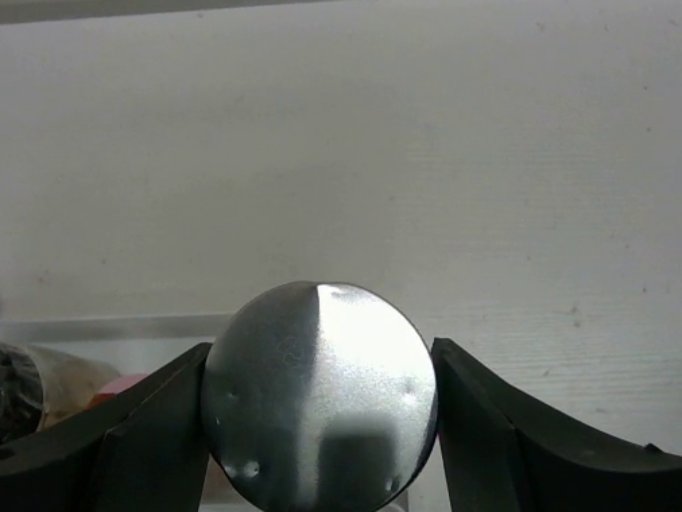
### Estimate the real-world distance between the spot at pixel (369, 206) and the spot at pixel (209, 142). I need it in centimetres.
12.3

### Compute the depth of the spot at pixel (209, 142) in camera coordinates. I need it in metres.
0.373

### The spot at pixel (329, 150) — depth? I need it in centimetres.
36.3

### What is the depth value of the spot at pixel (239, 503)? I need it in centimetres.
28.9

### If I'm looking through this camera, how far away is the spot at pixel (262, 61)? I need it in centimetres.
39.2

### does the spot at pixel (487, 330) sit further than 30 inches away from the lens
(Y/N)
N.

